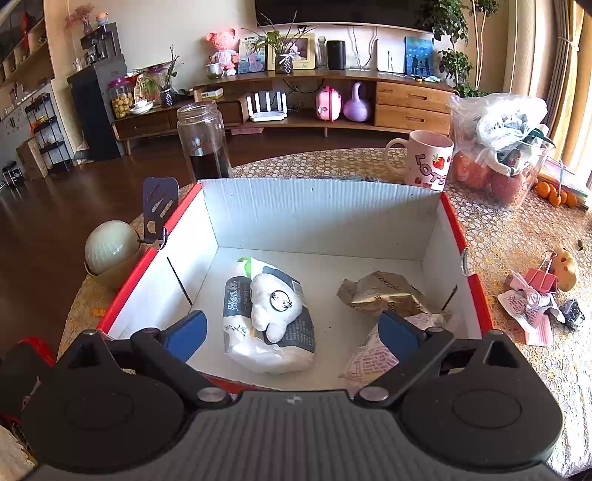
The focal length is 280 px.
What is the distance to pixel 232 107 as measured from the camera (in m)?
1.609

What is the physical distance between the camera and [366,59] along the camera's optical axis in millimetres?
1520

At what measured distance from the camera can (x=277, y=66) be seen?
57.55 inches

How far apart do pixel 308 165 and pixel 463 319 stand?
0.425m

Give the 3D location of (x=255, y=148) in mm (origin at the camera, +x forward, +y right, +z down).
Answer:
(1728, -243, -644)

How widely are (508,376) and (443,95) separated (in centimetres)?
174.3

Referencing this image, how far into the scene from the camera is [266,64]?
1.600m

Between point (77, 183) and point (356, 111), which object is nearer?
point (356, 111)

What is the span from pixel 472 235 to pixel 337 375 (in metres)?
0.297

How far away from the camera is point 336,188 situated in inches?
11.12

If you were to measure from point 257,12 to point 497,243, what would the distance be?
1901 mm

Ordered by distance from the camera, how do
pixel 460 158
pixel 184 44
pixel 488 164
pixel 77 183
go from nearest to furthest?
pixel 488 164 → pixel 460 158 → pixel 184 44 → pixel 77 183

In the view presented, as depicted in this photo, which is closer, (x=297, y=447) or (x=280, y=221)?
(x=297, y=447)

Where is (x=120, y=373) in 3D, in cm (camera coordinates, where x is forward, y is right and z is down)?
(5.9, -4.7, 3.5)

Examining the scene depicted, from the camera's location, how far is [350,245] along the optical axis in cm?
32.9

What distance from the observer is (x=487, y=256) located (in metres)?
0.325

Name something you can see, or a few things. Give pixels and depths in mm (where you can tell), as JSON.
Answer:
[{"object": "red cardboard box", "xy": [322, 218], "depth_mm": 310}, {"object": "glass jar", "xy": [204, 141]}, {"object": "white plush toy", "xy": [272, 302], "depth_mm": 225}, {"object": "crumpled gold wrapper", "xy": [381, 292], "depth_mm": 234}, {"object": "lid", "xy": [109, 250], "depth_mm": 285}, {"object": "blue spatula", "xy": [159, 207], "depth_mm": 296}]

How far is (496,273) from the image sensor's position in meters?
0.302
